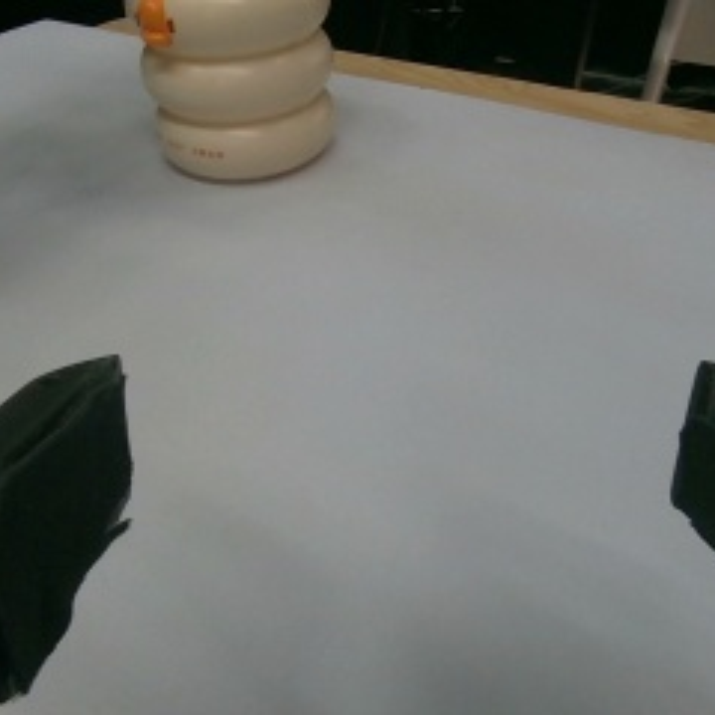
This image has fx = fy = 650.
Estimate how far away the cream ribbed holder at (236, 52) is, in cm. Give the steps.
Physical span ≈ 9.0 cm
Edges: (150, 90), (326, 90)
Span in pixels = 326 - 150 = 176 px
Depth = focal length · physical span / span in pixels = 650 · 9.0 / 176 = 33.2 cm
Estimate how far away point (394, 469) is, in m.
0.21
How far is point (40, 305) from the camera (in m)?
0.28
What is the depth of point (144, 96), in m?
0.45
